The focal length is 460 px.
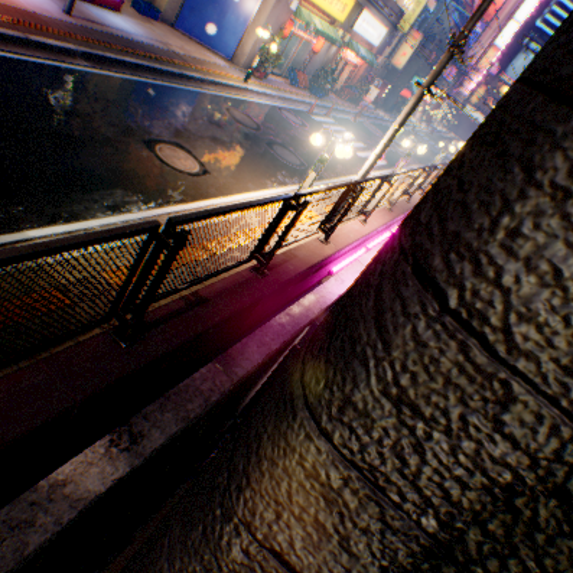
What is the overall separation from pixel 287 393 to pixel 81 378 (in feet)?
10.7

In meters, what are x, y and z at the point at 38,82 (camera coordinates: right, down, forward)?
(-5.16, -4.29, 10.10)

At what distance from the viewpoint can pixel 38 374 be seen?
12.4ft

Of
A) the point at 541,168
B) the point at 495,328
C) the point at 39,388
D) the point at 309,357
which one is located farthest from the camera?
the point at 39,388

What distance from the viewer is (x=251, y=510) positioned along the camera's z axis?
3.95 feet

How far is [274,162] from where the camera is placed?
578 inches

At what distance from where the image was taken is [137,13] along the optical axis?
1834 centimetres

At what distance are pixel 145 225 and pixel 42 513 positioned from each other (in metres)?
2.37

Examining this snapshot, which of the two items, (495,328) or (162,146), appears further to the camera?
(162,146)

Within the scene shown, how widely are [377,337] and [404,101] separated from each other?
53122mm

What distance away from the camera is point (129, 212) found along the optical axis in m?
8.31

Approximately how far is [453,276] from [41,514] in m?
4.10

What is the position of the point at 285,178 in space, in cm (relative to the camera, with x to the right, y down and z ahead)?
(1, -332, 1409)

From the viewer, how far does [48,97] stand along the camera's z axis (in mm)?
9858

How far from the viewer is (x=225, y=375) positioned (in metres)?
5.93

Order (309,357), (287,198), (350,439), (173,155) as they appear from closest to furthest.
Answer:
(350,439)
(309,357)
(287,198)
(173,155)

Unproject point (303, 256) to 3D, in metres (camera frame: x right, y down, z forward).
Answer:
(0.32, -0.52, 7.84)

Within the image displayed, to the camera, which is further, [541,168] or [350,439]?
[350,439]

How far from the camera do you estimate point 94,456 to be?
171 inches

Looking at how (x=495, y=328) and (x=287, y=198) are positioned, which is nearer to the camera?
(x=495, y=328)

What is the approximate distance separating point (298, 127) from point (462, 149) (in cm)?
1996

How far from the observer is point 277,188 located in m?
13.1

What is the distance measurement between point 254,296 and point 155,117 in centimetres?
802
